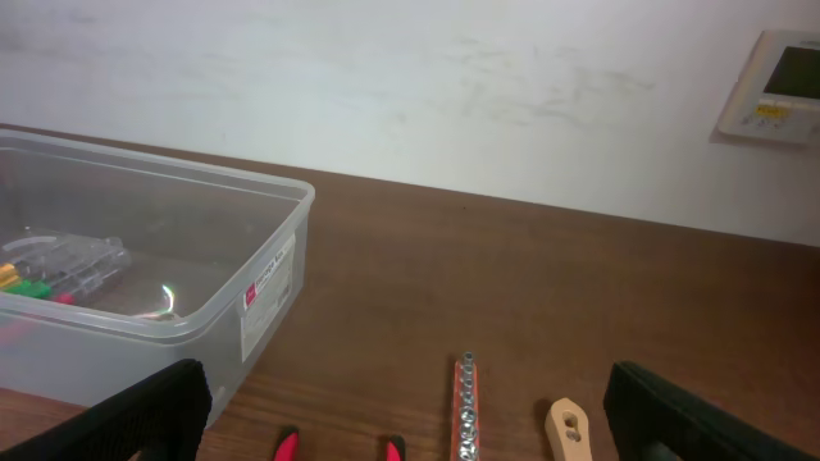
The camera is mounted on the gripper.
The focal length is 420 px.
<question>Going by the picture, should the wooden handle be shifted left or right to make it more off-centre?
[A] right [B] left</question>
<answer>[A]</answer>
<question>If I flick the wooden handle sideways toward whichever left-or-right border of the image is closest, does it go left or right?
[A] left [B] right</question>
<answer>[B]</answer>
